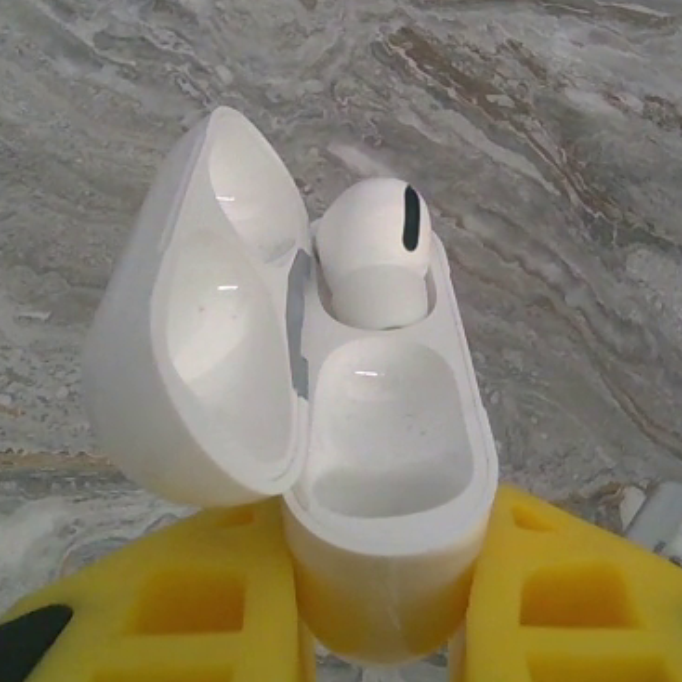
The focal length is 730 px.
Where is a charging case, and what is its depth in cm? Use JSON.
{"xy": [231, 396], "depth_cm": 6.7}
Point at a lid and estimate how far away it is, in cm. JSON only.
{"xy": [194, 350], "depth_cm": 6.7}
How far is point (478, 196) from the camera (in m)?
0.33
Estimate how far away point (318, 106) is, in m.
0.32
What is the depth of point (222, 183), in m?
0.09
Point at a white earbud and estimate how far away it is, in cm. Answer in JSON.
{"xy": [374, 231], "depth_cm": 9.1}
